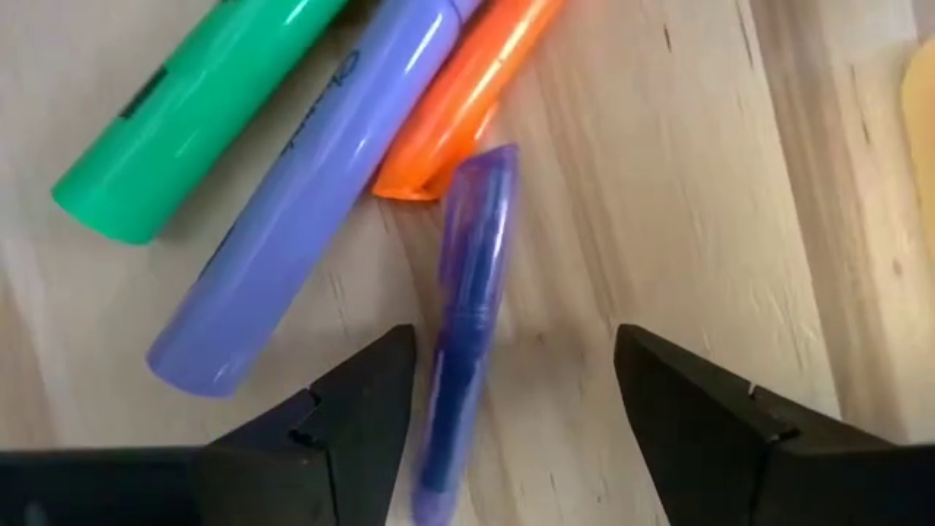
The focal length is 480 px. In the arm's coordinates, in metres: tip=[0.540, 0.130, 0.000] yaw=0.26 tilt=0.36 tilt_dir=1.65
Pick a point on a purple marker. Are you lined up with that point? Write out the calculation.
Purple marker: pixel (465, 313)
Spot straight below the gripper: (514, 345)
Offset right in the image ≈ -0.011 m
Offset up in the image ≈ 0.008 m
Image right, in the arm's axes = (cos(yaw), sin(yaw)) = (cos(0.26), sin(0.26)) = (0.966, 0.257)
Image up, in the arm's axes = (-sin(yaw), cos(yaw)) = (-0.257, 0.966)
Move = offset right × image right + offset up × image up = -0.011 × (0.966, 0.257) + 0.008 × (-0.257, 0.966) = (-0.013, 0.005) m
New position = tip + move = (0.540, 0.130) + (-0.013, 0.005) = (0.527, 0.135) m
Length of the move = √((-0.013)² + 0.005²) = 0.014 m
Lined up (within 0.02 m)? 0.014 < 0.02, so yes
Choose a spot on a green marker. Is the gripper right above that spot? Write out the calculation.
Green marker: pixel (192, 108)
Spot straight below the gripper: (514, 345)
Offset right in the image ≈ -0.060 m
Offset up in the image ≈ 0.046 m
Image right, in the arm's axes = (cos(yaw), sin(yaw)) = (cos(0.26), sin(0.26)) = (0.966, 0.257)
Image up, in the arm's axes = (-sin(yaw), cos(yaw)) = (-0.257, 0.966)
Move = offset right × image right + offset up × image up = -0.060 × (0.966, 0.257) + 0.046 × (-0.257, 0.966) = (-0.070, 0.029) m
New position = tip + move = (0.540, 0.130) + (-0.070, 0.029) = (0.470, 0.159) m
Length of the move = √((-0.070)² + 0.029²) = 0.076 m
Lined up (within 0.02 m)? 0.076 ≥ 0.02, so no
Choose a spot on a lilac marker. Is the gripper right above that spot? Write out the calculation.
Lilac marker: pixel (314, 192)
Spot straight below the gripper: (514, 345)
Offset right in the image ≈ -0.039 m
Offset up in the image ≈ 0.031 m
Image right, in the arm's axes = (cos(yaw), sin(yaw)) = (cos(0.26), sin(0.26)) = (0.966, 0.257)
Image up, in the arm's axes = (-sin(yaw), cos(yaw)) = (-0.257, 0.966)
Move = offset right × image right + offset up × image up = -0.039 × (0.966, 0.257) + 0.031 × (-0.257, 0.966) = (-0.046, 0.020) m
New position = tip + move = (0.540, 0.130) + (-0.046, 0.020) = (0.494, 0.150) m
Length of the move = √((-0.046)² + 0.020²) = 0.050 m
Lined up (within 0.02 m)? 0.050 ≥ 0.02, so no
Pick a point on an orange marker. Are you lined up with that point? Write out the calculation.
Orange marker: pixel (468, 94)
Spot straight below the gripper: (514, 345)
Offset right in the image ≈ -0.011 m
Offset up in the image ≈ 0.053 m
Image right, in the arm's axes = (cos(yaw), sin(yaw)) = (cos(0.26), sin(0.26)) = (0.966, 0.257)
Image up, in the arm's axes = (-sin(yaw), cos(yaw)) = (-0.257, 0.966)
Move = offset right × image right + offset up × image up = -0.011 × (0.966, 0.257) + 0.053 × (-0.257, 0.966) = (-0.024, 0.048) m
New position = tip + move = (0.540, 0.130) + (-0.024, 0.048) = (0.516, 0.178) m
Length of the move = √((-0.024)² + 0.048²) = 0.054 m
Lined up (within 0.02 m)? 0.054 ≥ 0.02, so no
